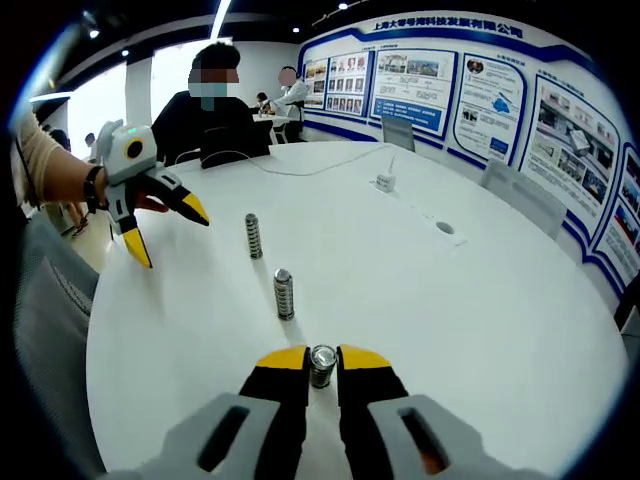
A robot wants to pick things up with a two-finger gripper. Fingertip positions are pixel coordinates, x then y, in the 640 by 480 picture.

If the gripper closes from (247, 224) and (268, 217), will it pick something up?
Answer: No

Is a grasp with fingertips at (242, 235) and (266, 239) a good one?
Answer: Yes

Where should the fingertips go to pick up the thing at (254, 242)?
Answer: [[241, 247], [264, 230]]

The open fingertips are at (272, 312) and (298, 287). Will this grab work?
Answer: Yes

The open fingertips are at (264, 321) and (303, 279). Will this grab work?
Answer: Yes

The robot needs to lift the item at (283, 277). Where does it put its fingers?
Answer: [[275, 312], [293, 285]]

